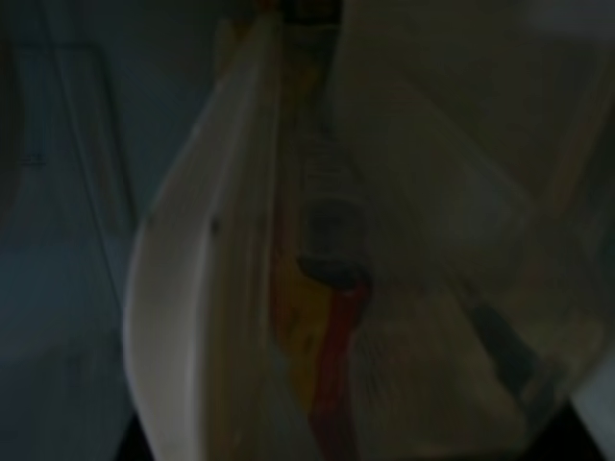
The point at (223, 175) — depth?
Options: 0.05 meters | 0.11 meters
0.11 meters
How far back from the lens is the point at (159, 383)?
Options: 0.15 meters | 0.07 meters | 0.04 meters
0.07 meters
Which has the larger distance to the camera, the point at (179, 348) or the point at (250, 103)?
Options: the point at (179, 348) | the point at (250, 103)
the point at (250, 103)
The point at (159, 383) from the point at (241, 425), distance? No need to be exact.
0.02 meters.
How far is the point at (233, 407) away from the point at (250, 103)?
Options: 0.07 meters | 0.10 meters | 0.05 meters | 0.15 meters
0.10 meters
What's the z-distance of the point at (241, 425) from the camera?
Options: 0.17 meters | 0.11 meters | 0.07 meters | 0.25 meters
0.07 meters
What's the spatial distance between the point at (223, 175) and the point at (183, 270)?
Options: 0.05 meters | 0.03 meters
0.03 meters
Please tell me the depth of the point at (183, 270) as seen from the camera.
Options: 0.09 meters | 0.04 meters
0.09 meters
